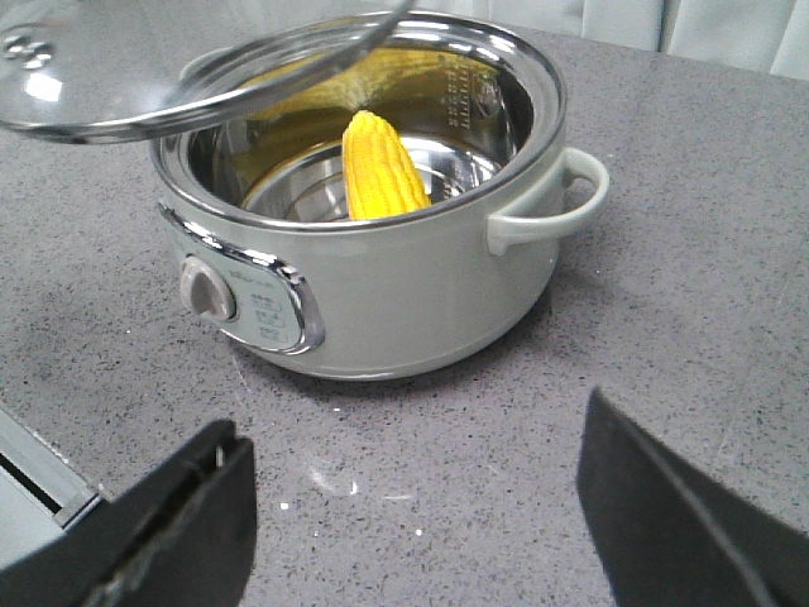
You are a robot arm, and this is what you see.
Q: Suppose I mirror this picture across its vertical axis. Would the knob seen at (x=206, y=296) then appear on the left or right?
A: right
Q: If something were placed exactly halfway between the bright yellow corn cob seen at (x=383, y=182) and the knob seen at (x=206, y=296), would it appear to the left of the bright yellow corn cob seen at (x=383, y=182)?
A: yes
